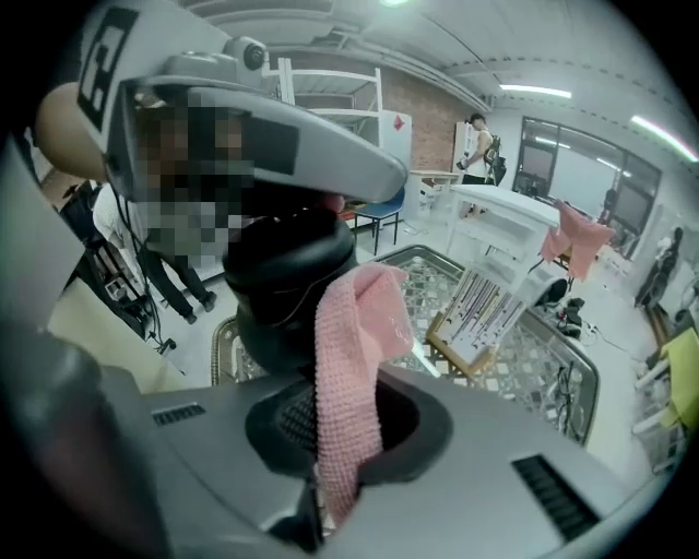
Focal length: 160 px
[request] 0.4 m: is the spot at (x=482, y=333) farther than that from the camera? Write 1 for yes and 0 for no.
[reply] 0
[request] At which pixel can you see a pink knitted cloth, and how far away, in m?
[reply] (x=353, y=351), 0.07 m
